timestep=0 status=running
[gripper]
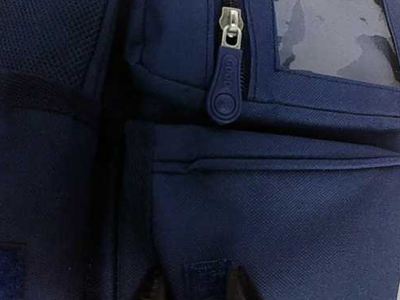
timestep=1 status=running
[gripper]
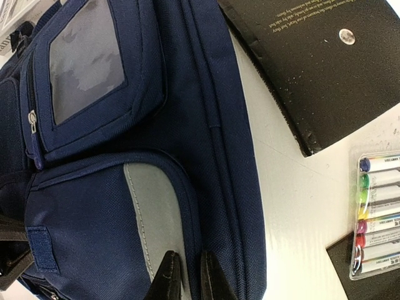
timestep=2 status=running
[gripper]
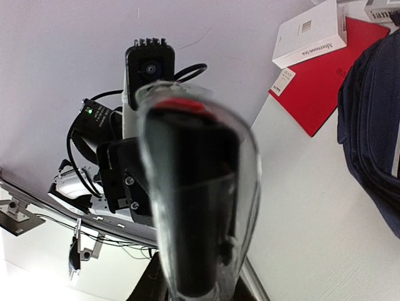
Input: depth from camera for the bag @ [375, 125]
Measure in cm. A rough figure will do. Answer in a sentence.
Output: The z-distance from the camera to the bag @ [375, 125] is 22 cm.
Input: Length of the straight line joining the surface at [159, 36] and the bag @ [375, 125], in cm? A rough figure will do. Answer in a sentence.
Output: The segment joining the surface at [159, 36] and the bag @ [375, 125] has a length of 54 cm.
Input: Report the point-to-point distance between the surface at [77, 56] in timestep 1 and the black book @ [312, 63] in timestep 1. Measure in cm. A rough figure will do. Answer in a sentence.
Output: The distance from the surface at [77, 56] in timestep 1 to the black book @ [312, 63] in timestep 1 is 17 cm.
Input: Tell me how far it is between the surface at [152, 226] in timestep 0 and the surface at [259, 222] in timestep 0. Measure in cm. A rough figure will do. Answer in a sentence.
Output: A straight line from the surface at [152, 226] in timestep 0 to the surface at [259, 222] in timestep 0 would be 4 cm long.
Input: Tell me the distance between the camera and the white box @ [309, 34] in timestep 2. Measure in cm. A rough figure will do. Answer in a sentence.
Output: The white box @ [309, 34] in timestep 2 has a depth from the camera of 43 cm.
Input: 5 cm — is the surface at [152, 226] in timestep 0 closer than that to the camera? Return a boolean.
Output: false
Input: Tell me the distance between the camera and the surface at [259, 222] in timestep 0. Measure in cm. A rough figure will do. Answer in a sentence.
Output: The camera sees the surface at [259, 222] in timestep 0 at a depth of 10 cm.
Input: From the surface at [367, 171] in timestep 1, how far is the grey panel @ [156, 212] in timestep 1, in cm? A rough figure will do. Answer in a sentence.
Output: Measured in 3D, the distance from the surface at [367, 171] in timestep 1 to the grey panel @ [156, 212] in timestep 1 is 15 cm.
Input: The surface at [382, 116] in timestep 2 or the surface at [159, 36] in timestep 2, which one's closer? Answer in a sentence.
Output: Out of the surface at [159, 36] in timestep 2 and the surface at [382, 116] in timestep 2, closest to the camera is the surface at [382, 116] in timestep 2.
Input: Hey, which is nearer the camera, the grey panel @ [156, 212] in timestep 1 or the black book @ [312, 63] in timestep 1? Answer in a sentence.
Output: Between the grey panel @ [156, 212] in timestep 1 and the black book @ [312, 63] in timestep 1, the lens is nearest to the grey panel.
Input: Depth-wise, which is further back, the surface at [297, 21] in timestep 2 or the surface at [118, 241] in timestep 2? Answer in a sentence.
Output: Comparing how far the surface at [297, 21] in timestep 2 and the surface at [118, 241] in timestep 2 are from the camera, the farther is the surface at [118, 241] in timestep 2.
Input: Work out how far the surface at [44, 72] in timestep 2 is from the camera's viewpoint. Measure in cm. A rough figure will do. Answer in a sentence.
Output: The depth at the surface at [44, 72] in timestep 2 is 50 cm.
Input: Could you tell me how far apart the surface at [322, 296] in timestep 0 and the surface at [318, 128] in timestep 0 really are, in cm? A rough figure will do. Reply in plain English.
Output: Straight-line distance, the surface at [322, 296] in timestep 0 to the surface at [318, 128] in timestep 0: 7 cm.
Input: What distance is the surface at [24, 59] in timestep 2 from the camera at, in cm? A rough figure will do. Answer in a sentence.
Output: From where the picture was taken, the surface at [24, 59] in timestep 2 is about 46 cm away.
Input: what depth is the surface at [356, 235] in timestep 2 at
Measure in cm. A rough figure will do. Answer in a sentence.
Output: The surface at [356, 235] in timestep 2 is at a depth of 24 cm.
